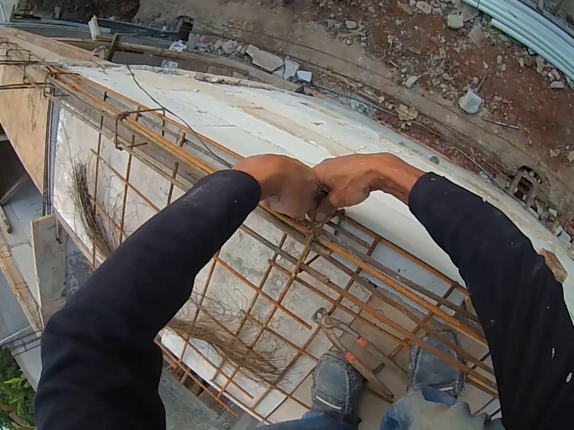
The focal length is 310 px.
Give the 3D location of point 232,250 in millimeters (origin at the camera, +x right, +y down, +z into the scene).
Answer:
(-105, 70, 590)

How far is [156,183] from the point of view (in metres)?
0.65

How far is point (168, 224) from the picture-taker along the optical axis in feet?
0.78

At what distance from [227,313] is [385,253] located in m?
0.34

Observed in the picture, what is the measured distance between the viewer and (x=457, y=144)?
350.3 centimetres

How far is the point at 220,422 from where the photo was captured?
8.698 feet

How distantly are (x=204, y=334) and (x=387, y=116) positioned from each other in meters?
3.89

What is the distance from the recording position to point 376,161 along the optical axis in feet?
1.12

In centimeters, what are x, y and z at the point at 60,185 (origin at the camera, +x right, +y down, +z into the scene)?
(-81.9, -9.5, 89.1)

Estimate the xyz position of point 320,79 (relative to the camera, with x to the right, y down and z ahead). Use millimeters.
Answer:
(524, -1892, 4039)

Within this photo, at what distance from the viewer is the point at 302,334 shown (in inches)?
22.77

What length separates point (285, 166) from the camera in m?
0.30

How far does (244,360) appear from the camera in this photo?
2.025 feet

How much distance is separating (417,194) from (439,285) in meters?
0.20

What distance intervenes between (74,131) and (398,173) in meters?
0.93

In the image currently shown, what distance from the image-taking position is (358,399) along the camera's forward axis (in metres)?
0.52

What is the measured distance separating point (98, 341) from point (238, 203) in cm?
16.2
